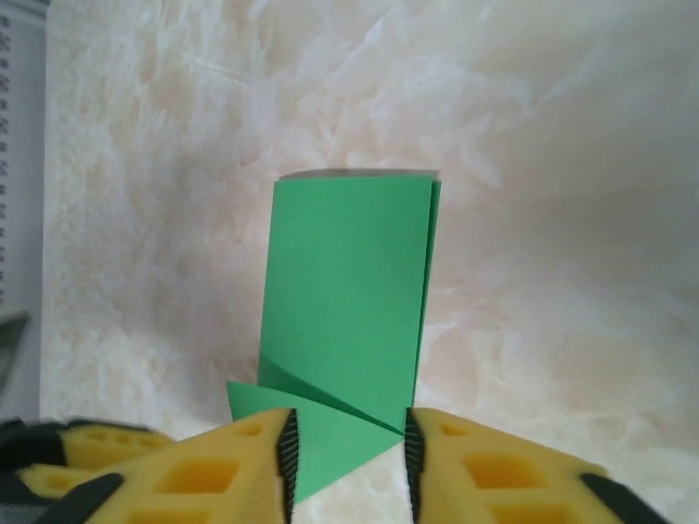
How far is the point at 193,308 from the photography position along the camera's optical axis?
0.28 meters

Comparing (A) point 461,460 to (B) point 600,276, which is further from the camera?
(B) point 600,276

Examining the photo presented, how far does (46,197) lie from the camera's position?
57.3 centimetres

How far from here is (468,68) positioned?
149 millimetres

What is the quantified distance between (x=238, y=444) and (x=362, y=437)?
114 mm

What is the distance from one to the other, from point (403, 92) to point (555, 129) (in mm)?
63

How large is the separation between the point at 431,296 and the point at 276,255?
0.09 meters

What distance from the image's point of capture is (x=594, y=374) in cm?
12.0

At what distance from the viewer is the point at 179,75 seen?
30.2cm

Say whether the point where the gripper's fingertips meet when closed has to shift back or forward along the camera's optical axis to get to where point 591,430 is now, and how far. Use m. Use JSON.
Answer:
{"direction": "forward", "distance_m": 0.027}

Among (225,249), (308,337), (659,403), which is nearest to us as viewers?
(659,403)

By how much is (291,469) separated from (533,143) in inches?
4.55

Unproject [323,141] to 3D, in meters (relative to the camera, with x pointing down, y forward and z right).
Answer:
(-0.058, 0.199, -0.012)

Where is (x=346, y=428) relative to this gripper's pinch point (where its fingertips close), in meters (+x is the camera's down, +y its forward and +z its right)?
(0.034, 0.089, -0.002)

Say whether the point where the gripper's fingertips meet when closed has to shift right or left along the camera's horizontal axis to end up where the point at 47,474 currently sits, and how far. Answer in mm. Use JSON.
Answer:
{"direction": "left", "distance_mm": 120}

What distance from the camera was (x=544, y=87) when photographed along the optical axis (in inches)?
5.17

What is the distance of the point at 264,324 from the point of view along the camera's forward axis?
227 millimetres

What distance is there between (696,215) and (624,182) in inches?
0.73

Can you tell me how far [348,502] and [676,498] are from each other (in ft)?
0.40

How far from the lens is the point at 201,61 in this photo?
281 millimetres

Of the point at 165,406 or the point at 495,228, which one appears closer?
the point at 495,228

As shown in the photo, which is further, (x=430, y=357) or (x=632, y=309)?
(x=430, y=357)

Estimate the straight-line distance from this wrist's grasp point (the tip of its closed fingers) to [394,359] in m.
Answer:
0.08

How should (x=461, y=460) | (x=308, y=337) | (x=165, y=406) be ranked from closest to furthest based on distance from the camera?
(x=461, y=460)
(x=308, y=337)
(x=165, y=406)

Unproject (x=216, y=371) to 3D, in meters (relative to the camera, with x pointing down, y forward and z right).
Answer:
(0.064, 0.259, -0.080)

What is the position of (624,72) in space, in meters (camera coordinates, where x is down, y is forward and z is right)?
(-0.053, 0.117, 0.075)

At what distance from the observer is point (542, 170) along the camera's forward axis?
131 millimetres
